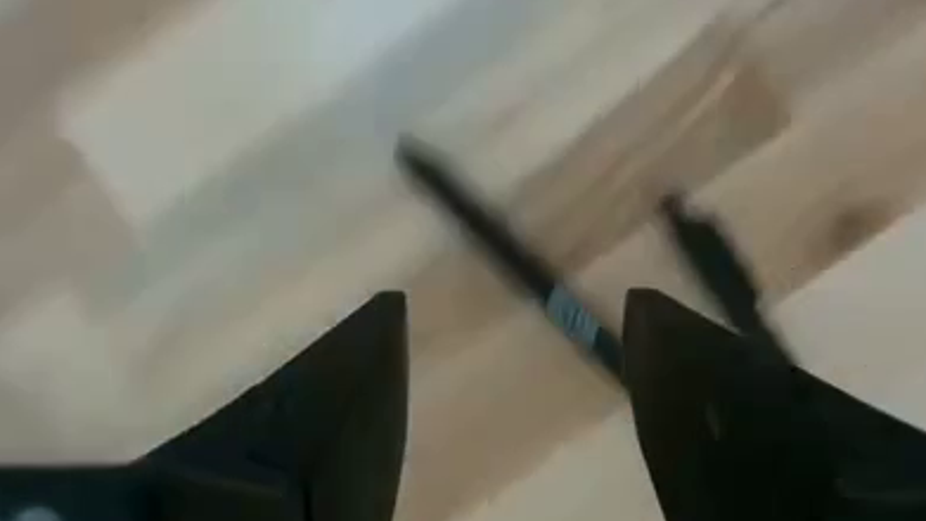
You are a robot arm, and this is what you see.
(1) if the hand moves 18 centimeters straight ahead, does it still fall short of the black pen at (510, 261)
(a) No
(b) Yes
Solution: (a)
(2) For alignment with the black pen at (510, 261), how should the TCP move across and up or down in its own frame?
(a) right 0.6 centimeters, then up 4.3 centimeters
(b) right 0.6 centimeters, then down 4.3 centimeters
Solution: (b)
